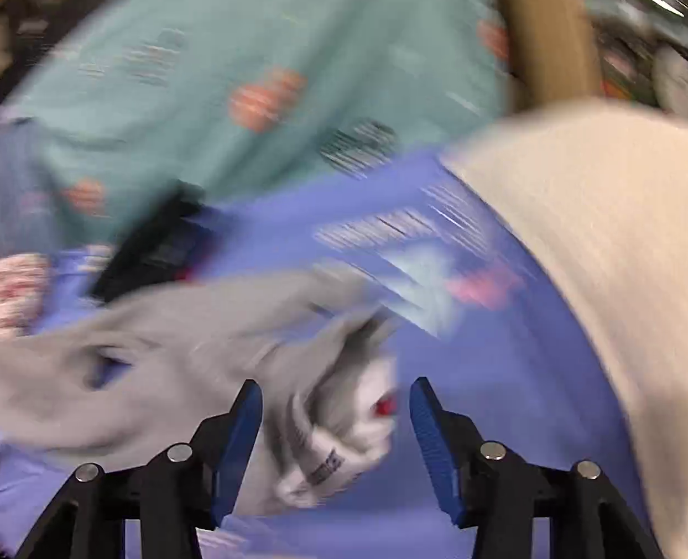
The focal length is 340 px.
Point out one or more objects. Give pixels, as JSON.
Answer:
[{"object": "pants", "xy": [166, 349]}, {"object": "white pillow", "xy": [647, 271]}]

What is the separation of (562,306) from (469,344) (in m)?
0.115

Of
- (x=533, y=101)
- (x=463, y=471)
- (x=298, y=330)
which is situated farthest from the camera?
(x=533, y=101)

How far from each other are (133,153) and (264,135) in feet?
1.101

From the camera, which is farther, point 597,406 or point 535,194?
point 535,194

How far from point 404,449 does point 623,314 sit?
0.689 feet

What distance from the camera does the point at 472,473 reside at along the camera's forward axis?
0.069 metres

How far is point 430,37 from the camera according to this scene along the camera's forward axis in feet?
1.824

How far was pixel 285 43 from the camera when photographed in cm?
55.9

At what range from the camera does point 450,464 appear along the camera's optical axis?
2.84 inches

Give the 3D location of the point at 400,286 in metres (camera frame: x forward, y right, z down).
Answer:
(0.435, 0.072, 0.009)

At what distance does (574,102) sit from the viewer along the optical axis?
555 millimetres

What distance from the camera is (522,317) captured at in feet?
1.081

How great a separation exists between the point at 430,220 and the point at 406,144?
261mm

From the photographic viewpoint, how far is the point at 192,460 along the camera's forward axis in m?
0.069

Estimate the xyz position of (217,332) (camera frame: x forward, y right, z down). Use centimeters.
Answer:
(43.1, -16.9, 6.9)

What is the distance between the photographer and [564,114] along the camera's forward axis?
40.3cm

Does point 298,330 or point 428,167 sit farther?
point 428,167
